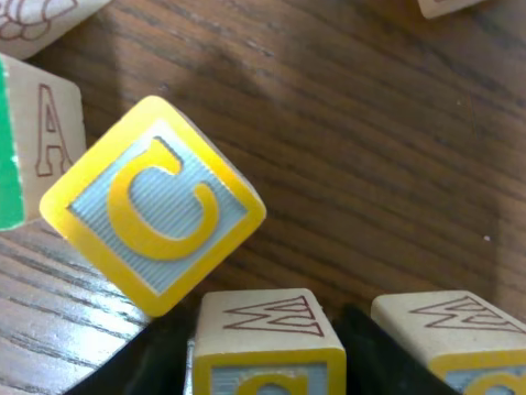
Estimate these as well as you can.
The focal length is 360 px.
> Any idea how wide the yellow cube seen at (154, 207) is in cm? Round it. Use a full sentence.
In reality, the yellow cube seen at (154, 207) is 3 centimetres wide.
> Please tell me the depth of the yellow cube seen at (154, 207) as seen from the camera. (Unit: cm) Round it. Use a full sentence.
The camera's distance to the yellow cube seen at (154, 207) comes out to 6 centimetres.
